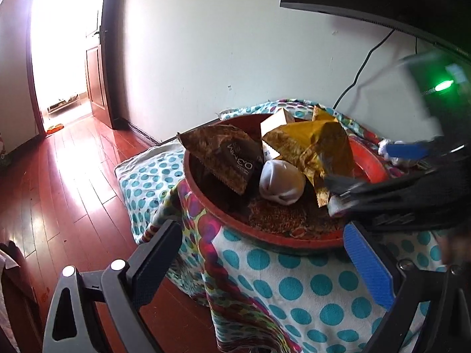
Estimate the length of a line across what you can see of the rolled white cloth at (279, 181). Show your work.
Physical size ≈ 6.0 cm
Edge pixels: (260, 175), (304, 189)
Size in pixels = √((304 − 260)² + (189 − 175)²) = 46 px
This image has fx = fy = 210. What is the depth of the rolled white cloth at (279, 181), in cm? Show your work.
Distance = focal length × physical size / size in pixels = 210 × 6.0 / 46 = 27.4 cm
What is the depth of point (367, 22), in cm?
41.7
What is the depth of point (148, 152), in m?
0.58
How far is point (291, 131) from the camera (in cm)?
24.5
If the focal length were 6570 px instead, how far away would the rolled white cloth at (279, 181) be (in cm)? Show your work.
Distance = focal length × physical size / size in pixels = 6570 × 6.0 / 46 = 857.0 cm
